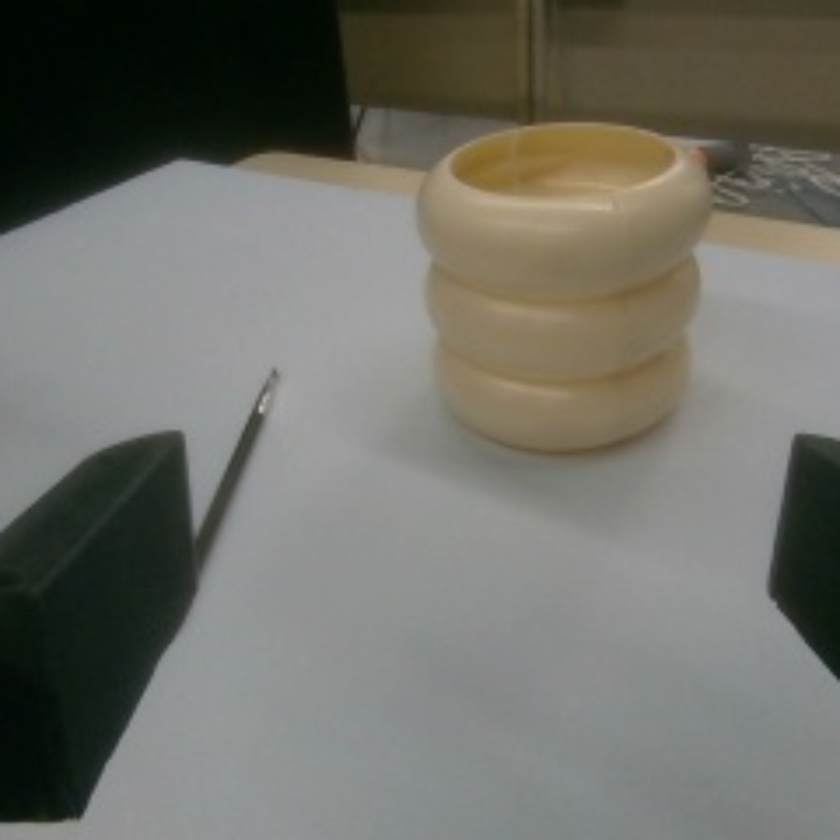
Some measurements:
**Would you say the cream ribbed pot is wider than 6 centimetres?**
Yes

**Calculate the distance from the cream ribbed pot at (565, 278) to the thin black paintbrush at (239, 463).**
14.9 centimetres

